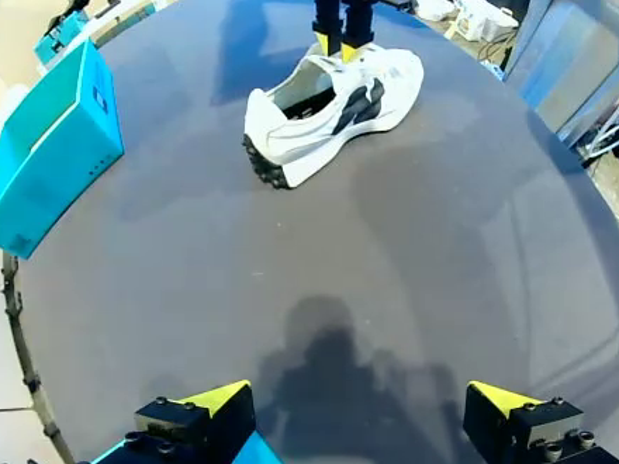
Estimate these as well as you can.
Guess how far the spot at pixel (228,395) is from the lens. I need it in m. 0.088 meters
Nearer to camera: the spot at pixel (391,68), or the spot at pixel (481,290)? The spot at pixel (481,290)
The spot at pixel (273,71) — depth in m? 0.455 meters
How far away does the spot at pixel (282,93) sit from the point where this was shot in m? 0.322 meters
